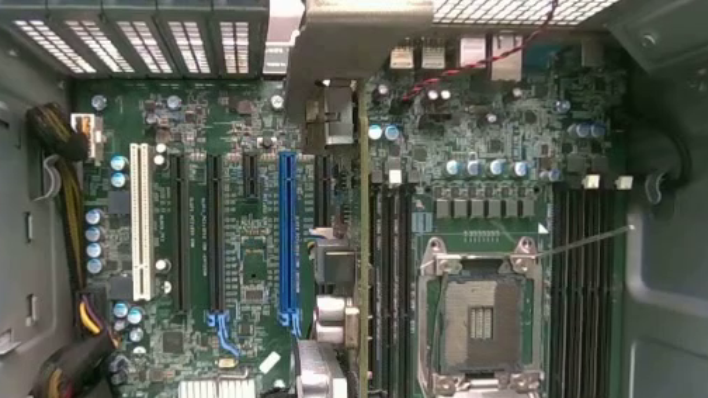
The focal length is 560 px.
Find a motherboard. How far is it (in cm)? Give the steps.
Position in the image: (214, 201)
Edge pixels: (86, 263), (621, 268)
Span in pixels = sqrt((621 - 86)^2 + (268 - 263)^2) = 535 px
Physical span: about 31.7 cm
Distance = focal length * physical span / span in pixels = 560 * 31.7 / 535 = 33.2 cm
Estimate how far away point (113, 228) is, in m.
0.313
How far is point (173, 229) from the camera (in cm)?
31.5
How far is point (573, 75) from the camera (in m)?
0.326
